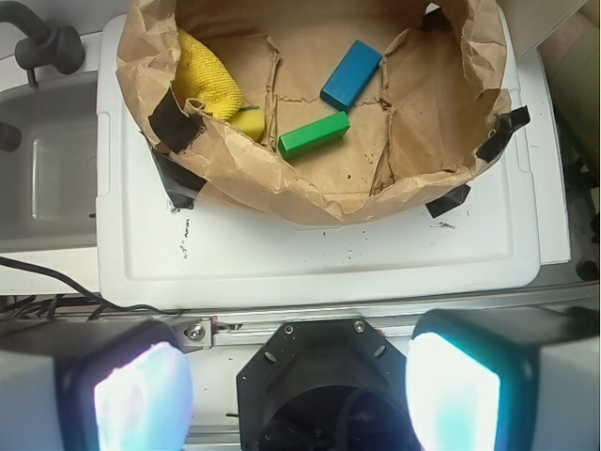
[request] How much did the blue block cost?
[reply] Can't tell from the photo.
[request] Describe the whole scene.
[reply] An open brown paper bag sits on a white plastic surface, with a blue block, a green block and some yellow items inside it. Pieces of black tape are stuck around the bag's edge, and a gray sink with a dark faucet is on the left. Parts of the gripper are visible at the bottom, with bright glowing areas on both sides.
[request] If I'm looking through this camera, how far away is the white lid at (310, 255) in cm?
[reply] approx. 28.3 centimeters
[request] Let me check the distance from the spot at (545, 165) to the white lid at (310, 255). I need it in cm.
[reply] approx. 25.0 centimeters
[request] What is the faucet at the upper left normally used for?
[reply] It is used to turn water on and off and direct it into the sink.
[request] Between the spot at (202, 69) and the sink at (47, 178), what's the distance in cm?
[reply] approx. 21.5 centimeters
[request] How far does the sink at (47, 178) lie from the point of view of this shot in cm?
[reply] approx. 30.7 centimeters
